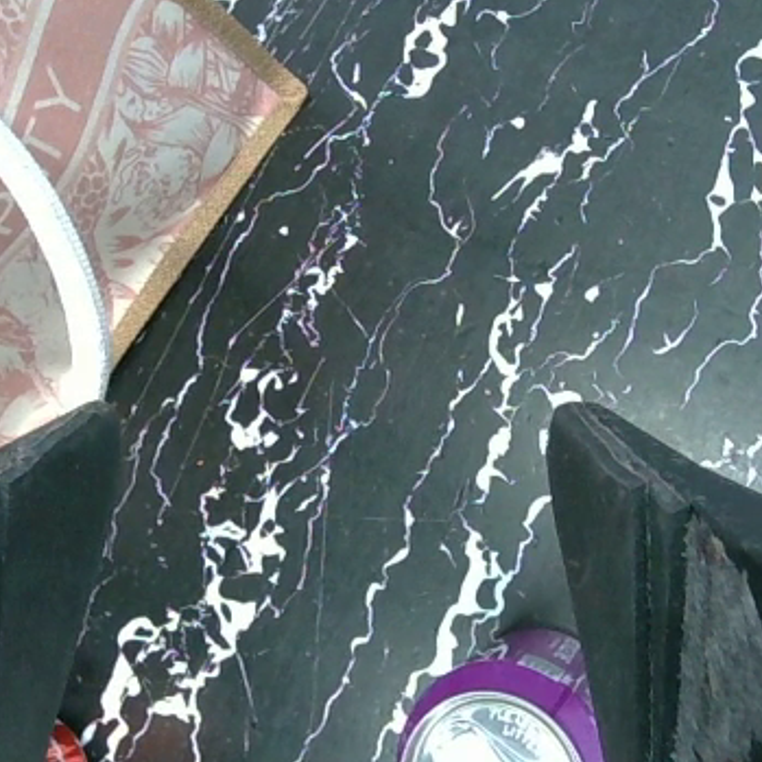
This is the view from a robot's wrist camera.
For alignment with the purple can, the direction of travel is right.
